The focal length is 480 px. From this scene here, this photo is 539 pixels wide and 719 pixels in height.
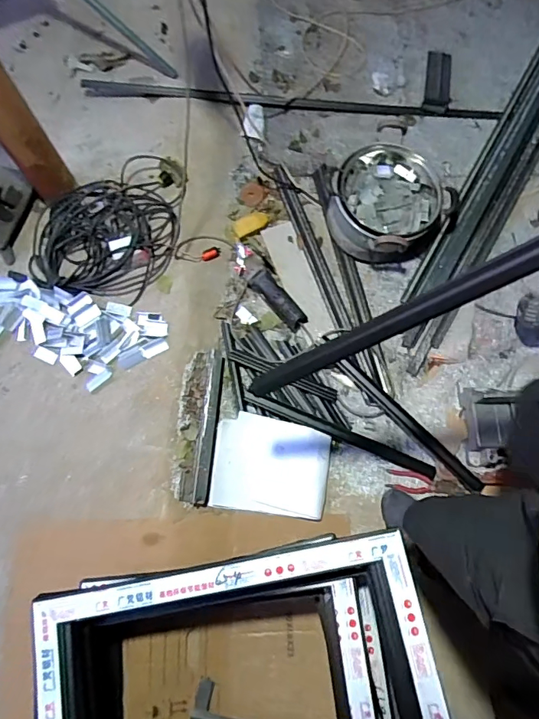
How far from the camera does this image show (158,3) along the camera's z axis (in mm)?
1621

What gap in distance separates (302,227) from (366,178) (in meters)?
0.22

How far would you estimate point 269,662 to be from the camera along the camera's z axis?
1.13 metres

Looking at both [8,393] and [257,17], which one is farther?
[257,17]

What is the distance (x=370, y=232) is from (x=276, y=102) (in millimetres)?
622

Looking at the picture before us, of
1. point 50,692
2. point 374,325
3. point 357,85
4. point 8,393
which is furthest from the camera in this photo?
point 357,85

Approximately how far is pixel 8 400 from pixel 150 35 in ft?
4.02

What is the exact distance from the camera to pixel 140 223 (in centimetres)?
128.7

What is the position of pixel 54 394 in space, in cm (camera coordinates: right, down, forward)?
(-56.5, 9.3, 126.3)

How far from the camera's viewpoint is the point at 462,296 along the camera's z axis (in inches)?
21.73

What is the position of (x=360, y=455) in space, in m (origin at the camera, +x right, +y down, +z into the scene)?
(0.236, 0.249, 1.247)

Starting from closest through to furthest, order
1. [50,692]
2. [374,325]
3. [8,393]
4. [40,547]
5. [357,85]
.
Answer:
[374,325] → [50,692] → [40,547] → [8,393] → [357,85]

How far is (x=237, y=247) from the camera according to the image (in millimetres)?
1395

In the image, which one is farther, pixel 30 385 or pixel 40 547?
pixel 30 385

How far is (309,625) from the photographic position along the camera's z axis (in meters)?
1.14

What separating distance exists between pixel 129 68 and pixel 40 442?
1.19 meters

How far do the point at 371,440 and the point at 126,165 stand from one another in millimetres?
1024

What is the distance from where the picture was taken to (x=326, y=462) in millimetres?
1212

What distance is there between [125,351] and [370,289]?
700 mm

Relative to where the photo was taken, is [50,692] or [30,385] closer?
[50,692]

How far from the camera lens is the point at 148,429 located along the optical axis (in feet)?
3.98

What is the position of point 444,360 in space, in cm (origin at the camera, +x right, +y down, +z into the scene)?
(47.8, 0.2, 131.2)

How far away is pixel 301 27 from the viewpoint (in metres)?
1.62
